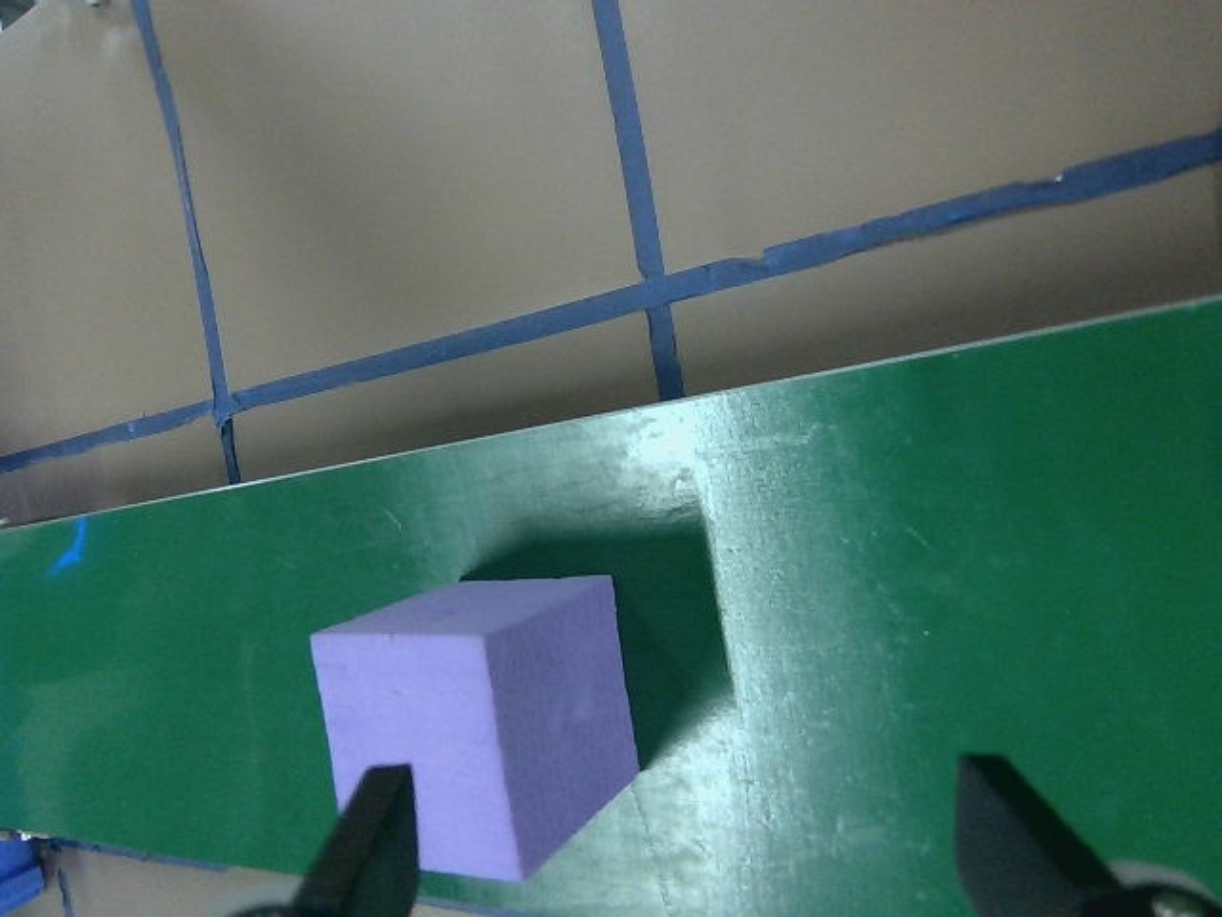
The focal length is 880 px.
How wide does the hand have to open to take the purple block?
A) 5.5 inches B) 9.5 inches C) 3.2 inches
C)
depth from camera for the purple block
A) 8.2 inches B) 26.5 inches C) 14.8 inches
A)
